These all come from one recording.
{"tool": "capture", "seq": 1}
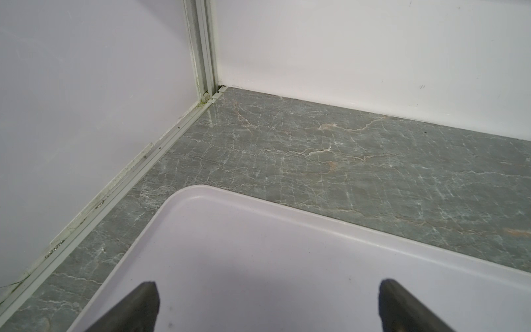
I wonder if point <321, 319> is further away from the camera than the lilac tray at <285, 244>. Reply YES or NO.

NO.

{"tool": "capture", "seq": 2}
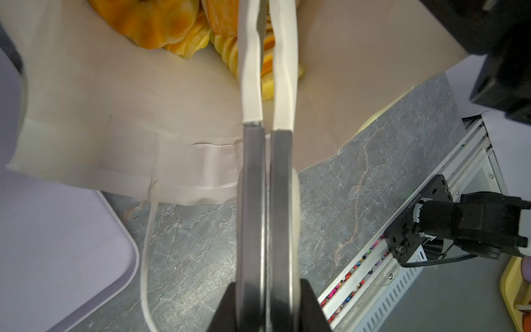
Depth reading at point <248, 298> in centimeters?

6.7

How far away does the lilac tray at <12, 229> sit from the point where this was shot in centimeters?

20.7

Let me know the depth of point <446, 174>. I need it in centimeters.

48.5

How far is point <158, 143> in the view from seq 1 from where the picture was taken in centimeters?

37.5

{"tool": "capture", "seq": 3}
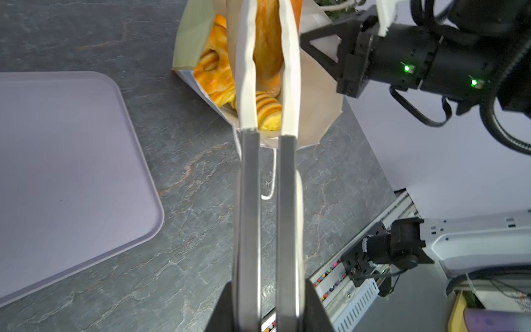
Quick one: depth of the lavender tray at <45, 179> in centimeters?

28.4

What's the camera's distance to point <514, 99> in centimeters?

20.4

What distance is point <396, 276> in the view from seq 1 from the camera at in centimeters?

19.1

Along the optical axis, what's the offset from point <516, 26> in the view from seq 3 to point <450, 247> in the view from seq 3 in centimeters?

21.3

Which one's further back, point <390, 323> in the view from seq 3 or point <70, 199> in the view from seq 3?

point <390, 323> in the view from seq 3

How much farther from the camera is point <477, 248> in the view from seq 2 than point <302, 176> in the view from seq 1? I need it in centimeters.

4.7

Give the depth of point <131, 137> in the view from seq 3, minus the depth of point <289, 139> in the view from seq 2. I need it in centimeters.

28.2

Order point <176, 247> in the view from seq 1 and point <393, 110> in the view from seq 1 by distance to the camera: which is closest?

point <176, 247> in the view from seq 1

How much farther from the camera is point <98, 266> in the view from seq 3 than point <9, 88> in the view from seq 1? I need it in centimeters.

9.8

